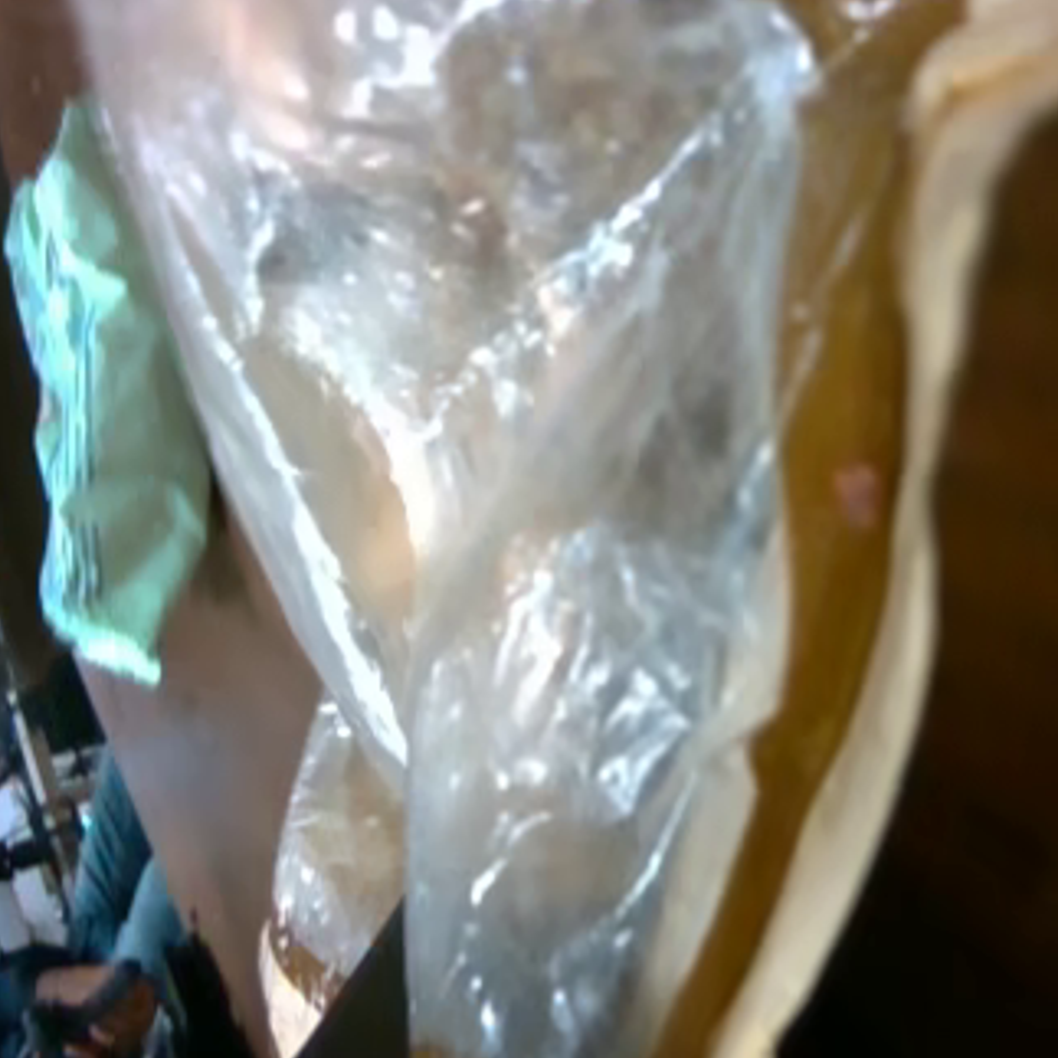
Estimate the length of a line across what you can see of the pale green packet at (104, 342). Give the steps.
Real span ~ 12.5 cm
Opposite edges: (80, 102), (139, 679)
Span in the image = sqrt((139 - 80)**2 + (679 - 102)**2) = 580 px
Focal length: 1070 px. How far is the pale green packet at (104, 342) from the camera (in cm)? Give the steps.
Depth = focal length * real span / span in the image = 1070 * 12.5 / 580 = 23.1 cm
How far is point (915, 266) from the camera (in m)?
0.065
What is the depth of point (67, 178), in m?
0.221
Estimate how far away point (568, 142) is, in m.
0.092
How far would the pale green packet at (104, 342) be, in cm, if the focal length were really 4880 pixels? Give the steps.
Depth = focal length * real span / span in the image = 4880 * 12.5 / 580 = 105.2 cm
